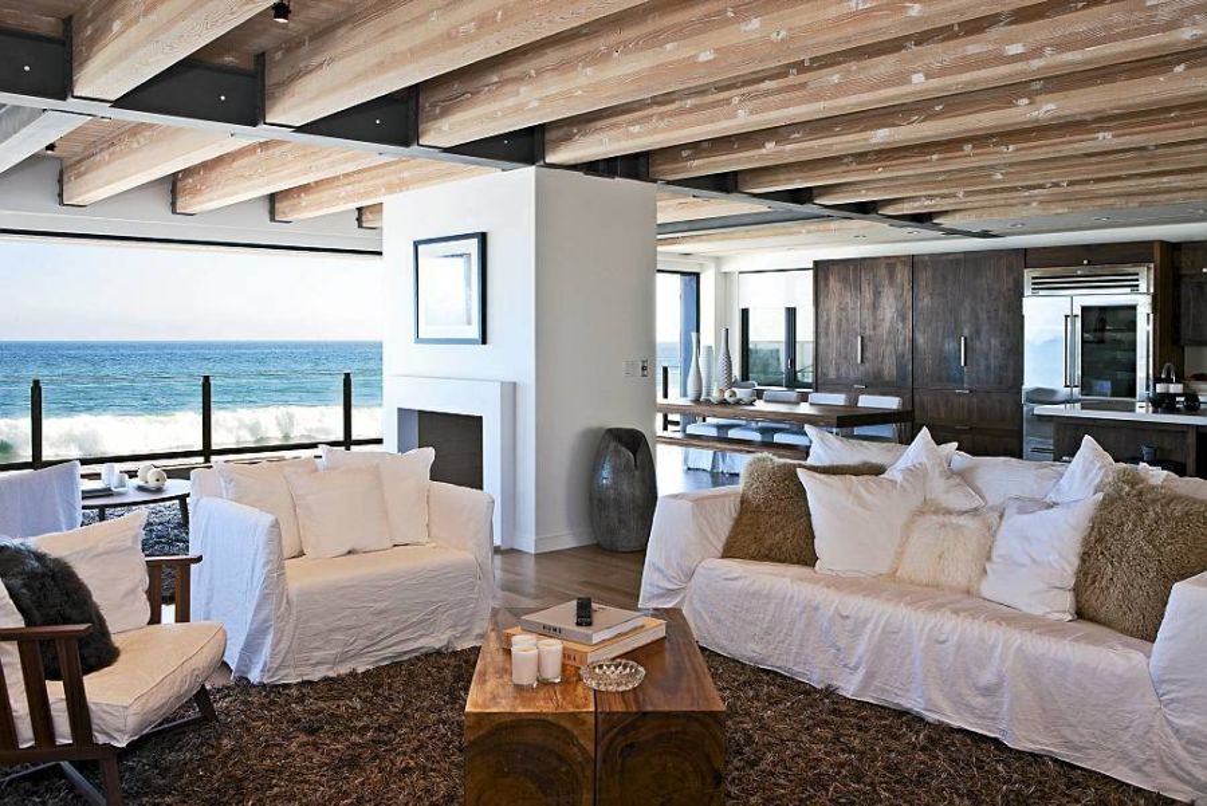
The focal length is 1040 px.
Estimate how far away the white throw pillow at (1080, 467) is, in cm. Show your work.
Edge pixels: (1093, 438), (1053, 503)
True size: about 27.5 cm
Size in pixels = sqrt((1093 - 1053)^2 + (503 - 438)^2) = 76 px
Distance = focal length * true size / size in pixels = 1040 * 27.5 / 76 = 376.3 cm
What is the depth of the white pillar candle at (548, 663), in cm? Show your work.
Edge pixels: (550, 638), (550, 683)
True size: about 12.1 cm
Size in pixels = 683 - 638 = 45 px
Distance = focal length * true size / size in pixels = 1040 * 12.1 / 45 = 279.6 cm
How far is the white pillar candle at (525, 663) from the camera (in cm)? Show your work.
Edge pixels: (524, 645), (524, 686)
True size: about 10.9 cm
Size in pixels = 686 - 645 = 41 px
Distance = focal length * true size / size in pixels = 1040 * 10.9 / 41 = 276.5 cm
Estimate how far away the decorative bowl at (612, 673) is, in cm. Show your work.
Edge pixels: (581, 681), (645, 671)
True size: about 17.5 cm
Size in pixels = sqrt((645 - 581)^2 + (681 - 671)^2) = 65 px
Distance = focal length * true size / size in pixels = 1040 * 17.5 / 65 = 280.0 cm
